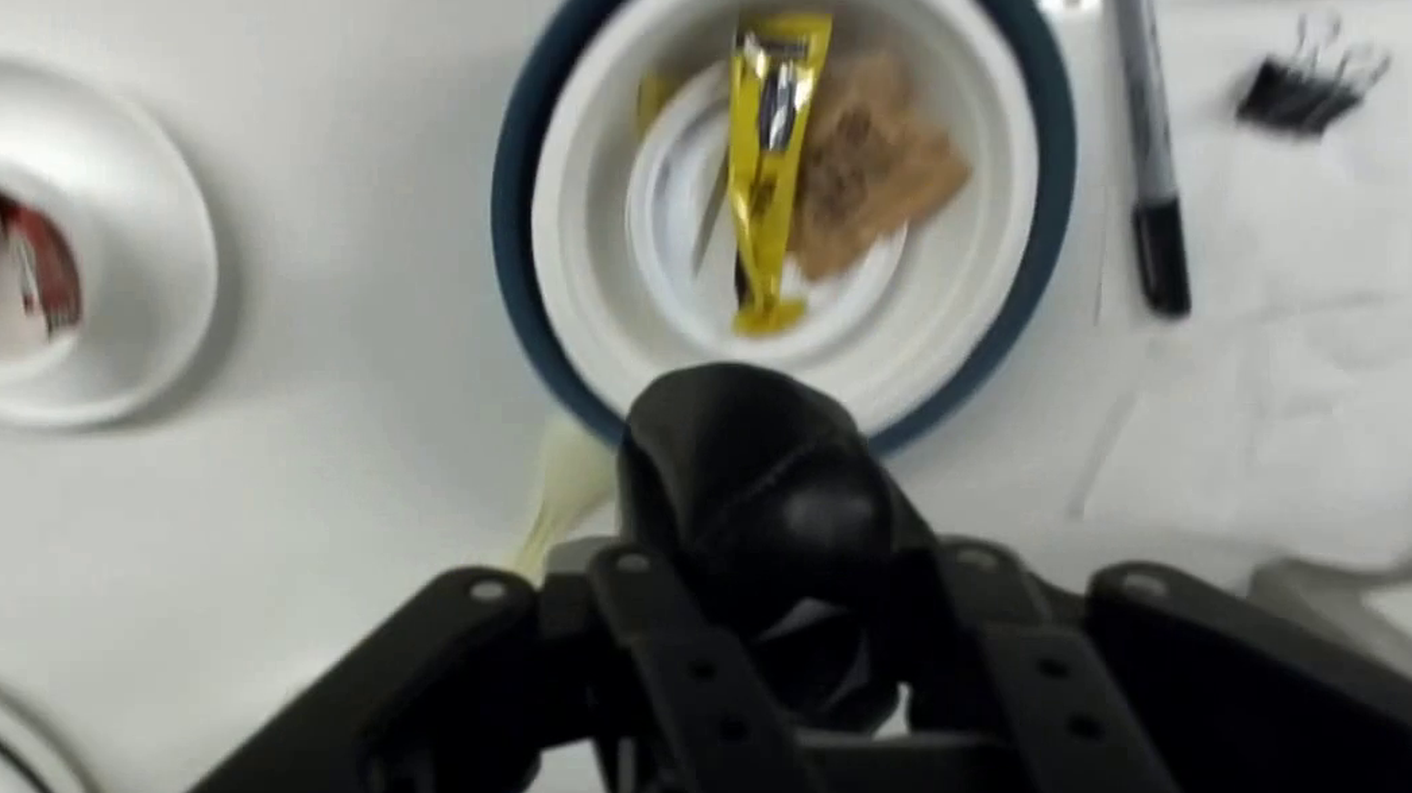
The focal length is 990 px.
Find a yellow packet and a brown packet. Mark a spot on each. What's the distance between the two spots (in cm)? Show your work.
Yellow packet: at (761, 202), depth ≈ 30.9 cm
Brown packet: at (873, 170), depth ≈ 30.9 cm
Offset across the image ≈ 3.6 cm
Depth offset = 30.9 − 30.9 = 0.0 cm
Straight-line distance = √(offset across the image² + depth offset²) = √(3.6² + 0.0²) = 3.6 cm
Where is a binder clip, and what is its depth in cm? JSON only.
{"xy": [1295, 99], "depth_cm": 35.6}
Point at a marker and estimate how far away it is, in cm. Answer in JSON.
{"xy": [1148, 120], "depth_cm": 35.4}
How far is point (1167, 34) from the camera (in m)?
0.348
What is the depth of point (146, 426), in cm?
35.2
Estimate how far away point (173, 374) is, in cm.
33.2
